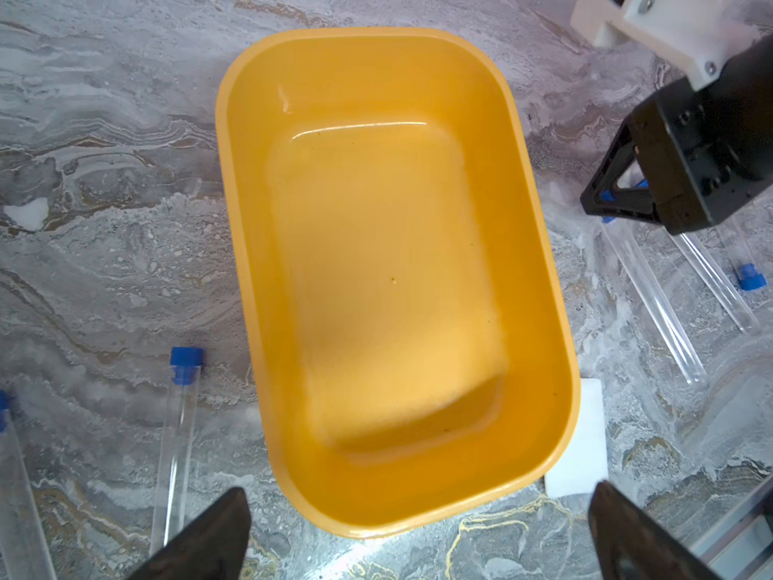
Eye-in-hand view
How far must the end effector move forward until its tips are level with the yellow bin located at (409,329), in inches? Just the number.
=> 5.7
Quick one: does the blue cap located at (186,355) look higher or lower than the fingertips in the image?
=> higher
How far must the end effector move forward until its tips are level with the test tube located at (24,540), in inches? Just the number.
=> 1.9
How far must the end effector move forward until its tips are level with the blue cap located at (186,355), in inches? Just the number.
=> 4.1
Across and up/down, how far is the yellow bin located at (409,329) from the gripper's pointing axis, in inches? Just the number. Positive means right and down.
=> (-0.3, 1.4)
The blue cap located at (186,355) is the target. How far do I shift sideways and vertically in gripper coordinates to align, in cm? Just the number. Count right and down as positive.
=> (-13.5, 2.7)
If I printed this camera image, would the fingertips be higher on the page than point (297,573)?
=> yes
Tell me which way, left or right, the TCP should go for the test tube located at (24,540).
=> left
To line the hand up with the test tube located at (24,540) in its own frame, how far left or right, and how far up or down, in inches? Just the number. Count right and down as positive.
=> (-8.2, 3.9)
